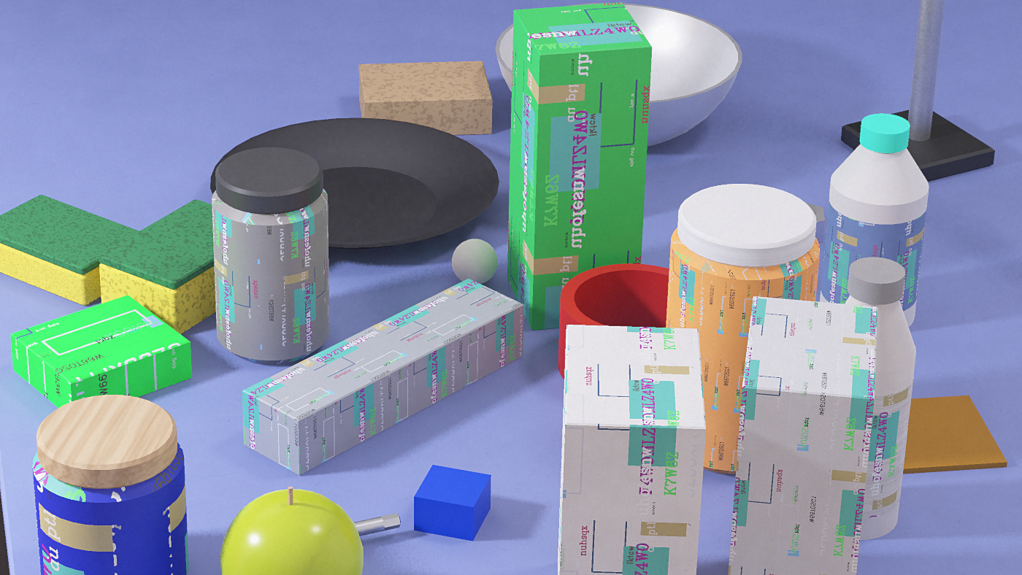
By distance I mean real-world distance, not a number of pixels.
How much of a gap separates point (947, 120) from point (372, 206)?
1.427 ft

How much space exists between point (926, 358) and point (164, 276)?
1.574ft

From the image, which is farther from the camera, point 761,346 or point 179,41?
point 179,41

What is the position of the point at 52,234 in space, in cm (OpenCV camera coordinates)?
(-29.8, -3.4, 171.8)

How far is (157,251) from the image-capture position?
1.677 meters

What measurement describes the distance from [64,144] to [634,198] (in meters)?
0.473

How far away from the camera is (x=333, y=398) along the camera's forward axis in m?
1.530

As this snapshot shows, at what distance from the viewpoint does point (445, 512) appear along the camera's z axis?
4.822 feet

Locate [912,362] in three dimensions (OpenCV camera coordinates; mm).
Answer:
(219, 41, 1441)

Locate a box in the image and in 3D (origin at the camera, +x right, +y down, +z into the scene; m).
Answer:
(575, 149), at (0.040, -0.085, 1.624)

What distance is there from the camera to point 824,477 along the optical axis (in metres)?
1.324

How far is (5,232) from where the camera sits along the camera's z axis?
172.0 centimetres

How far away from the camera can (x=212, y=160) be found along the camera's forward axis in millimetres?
1883

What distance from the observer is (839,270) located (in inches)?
65.87

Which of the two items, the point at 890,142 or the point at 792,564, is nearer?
the point at 792,564

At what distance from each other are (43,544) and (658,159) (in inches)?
25.79

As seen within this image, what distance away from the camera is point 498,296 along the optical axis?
164.0cm

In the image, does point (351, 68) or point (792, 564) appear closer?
point (792, 564)
